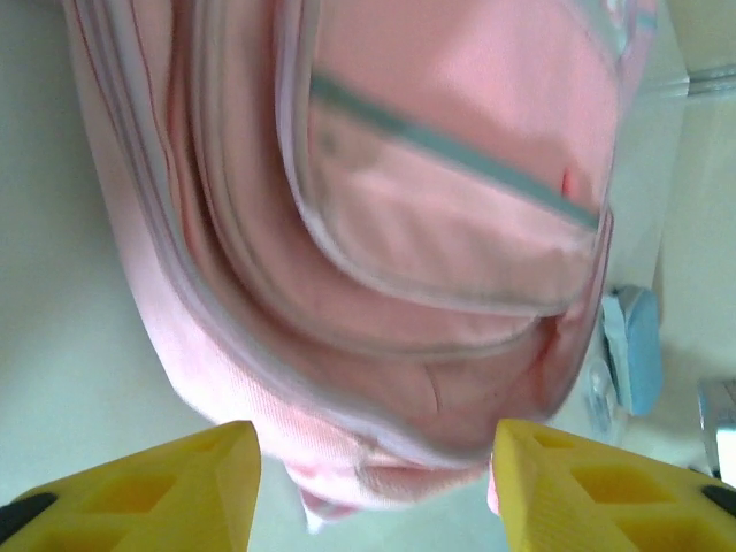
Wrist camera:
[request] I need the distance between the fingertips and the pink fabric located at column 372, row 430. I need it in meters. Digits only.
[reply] 0.066
